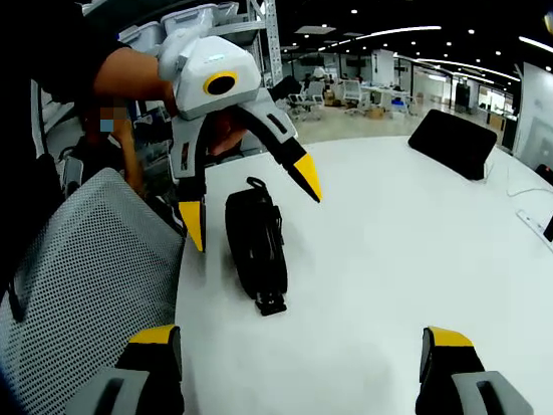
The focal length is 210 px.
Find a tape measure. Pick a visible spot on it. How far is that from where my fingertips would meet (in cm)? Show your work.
Where the fingertips would meet: pixel (306, 321), depth ≈ 12.5 cm
Tape measure: pixel (253, 240), depth ≈ 17.2 cm
Forward = object depth - fingertip depth = 17.2 - 12.5 = 4.7 cm
Right of the fingertips ≈ -4.3 cm
Down from the fingertips ≈ -4.8 cm
Total distance = √(forward² + right² + down²) = √(4.7² + (-4.3)² + (-4.8)²) = 8.0 cm
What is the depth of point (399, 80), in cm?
395.8
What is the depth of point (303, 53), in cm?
396.0
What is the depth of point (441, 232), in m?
0.246
